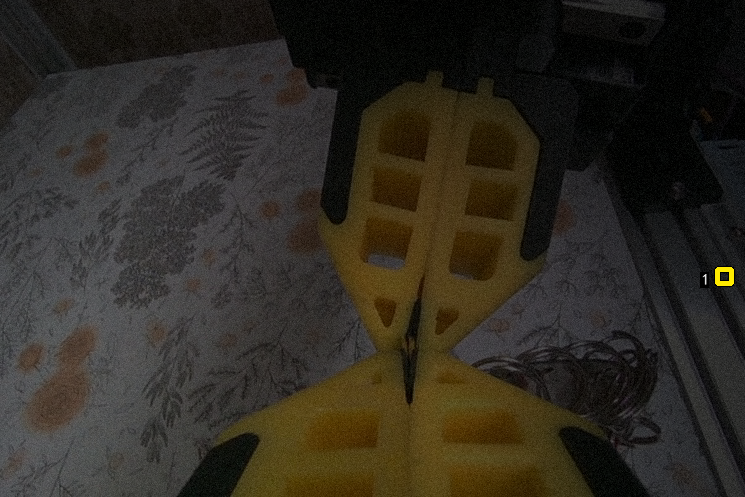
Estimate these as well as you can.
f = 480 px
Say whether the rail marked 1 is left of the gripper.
No.

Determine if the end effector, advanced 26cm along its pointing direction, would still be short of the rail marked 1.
No.

